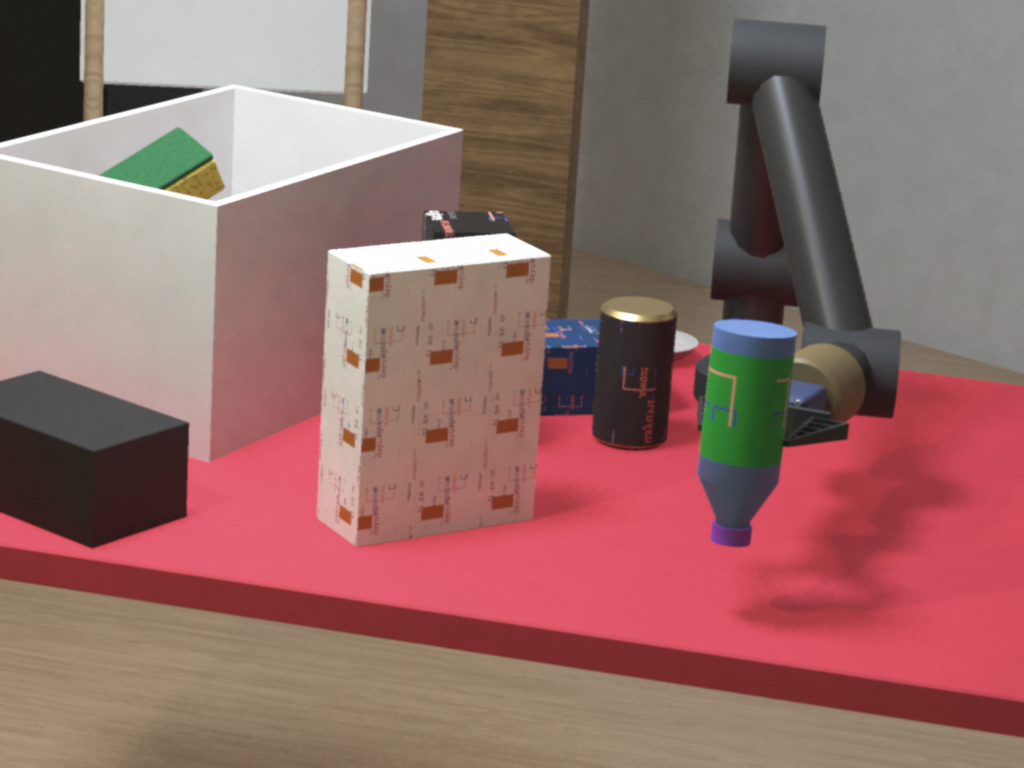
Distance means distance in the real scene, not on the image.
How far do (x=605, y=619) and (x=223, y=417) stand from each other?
43.6 cm

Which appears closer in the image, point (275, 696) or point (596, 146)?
point (275, 696)

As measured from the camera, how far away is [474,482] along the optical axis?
2206mm

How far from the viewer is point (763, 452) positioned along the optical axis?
2025mm

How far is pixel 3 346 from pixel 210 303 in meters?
0.233

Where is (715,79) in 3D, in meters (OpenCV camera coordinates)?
(0.383, -0.572, 5.271)

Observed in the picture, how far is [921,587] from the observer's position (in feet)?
7.090

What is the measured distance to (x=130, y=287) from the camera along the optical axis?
2.327m

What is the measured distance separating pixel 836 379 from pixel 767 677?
0.909 feet

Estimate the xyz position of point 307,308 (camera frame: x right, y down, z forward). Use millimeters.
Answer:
(-176, -65, 2409)

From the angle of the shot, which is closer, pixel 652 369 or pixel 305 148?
pixel 652 369

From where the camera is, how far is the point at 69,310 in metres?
2.367

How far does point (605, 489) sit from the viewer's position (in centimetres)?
232.6

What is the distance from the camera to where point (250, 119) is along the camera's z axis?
2685 millimetres

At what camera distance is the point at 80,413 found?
218.4 cm

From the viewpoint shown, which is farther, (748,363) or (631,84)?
(631,84)

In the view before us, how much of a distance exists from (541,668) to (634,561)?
1450 millimetres
